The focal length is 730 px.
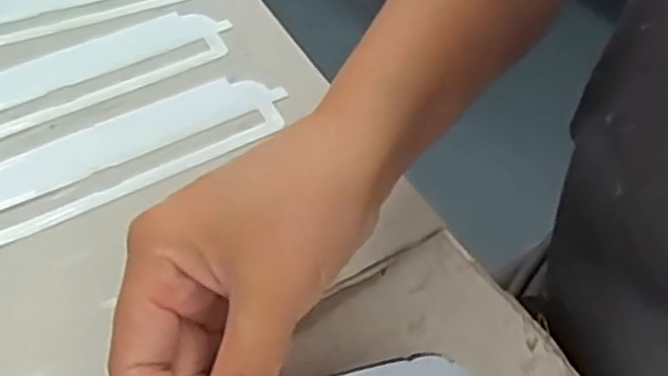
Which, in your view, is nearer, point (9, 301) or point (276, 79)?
point (9, 301)

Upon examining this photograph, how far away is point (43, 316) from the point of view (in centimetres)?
31.5

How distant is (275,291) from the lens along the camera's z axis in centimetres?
22.8

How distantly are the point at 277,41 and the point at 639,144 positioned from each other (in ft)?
0.71

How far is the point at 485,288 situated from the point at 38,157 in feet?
0.75

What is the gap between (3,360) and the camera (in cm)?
30.7

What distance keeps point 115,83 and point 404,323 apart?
207 millimetres

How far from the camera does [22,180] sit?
36.3cm

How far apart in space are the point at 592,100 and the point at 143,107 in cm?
22.9

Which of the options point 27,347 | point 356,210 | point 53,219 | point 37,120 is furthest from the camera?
point 37,120

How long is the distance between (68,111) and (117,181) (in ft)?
0.19

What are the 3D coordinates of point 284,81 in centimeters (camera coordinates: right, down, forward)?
(-2.7, -5.9, 40.0)

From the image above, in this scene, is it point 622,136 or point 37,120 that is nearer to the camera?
point 622,136

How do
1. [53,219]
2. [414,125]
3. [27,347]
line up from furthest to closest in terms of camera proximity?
[53,219]
[27,347]
[414,125]

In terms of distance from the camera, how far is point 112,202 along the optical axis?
352mm

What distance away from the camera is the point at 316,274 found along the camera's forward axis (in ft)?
0.77

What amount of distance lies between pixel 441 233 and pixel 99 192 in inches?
6.52

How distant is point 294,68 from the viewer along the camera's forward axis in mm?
406

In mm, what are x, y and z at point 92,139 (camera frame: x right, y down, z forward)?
(-125, -25, 379)

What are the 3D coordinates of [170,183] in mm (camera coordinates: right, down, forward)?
(-81, -3, 362)

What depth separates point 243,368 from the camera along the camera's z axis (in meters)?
0.22

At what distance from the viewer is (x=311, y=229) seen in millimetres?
237

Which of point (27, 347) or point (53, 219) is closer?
point (27, 347)
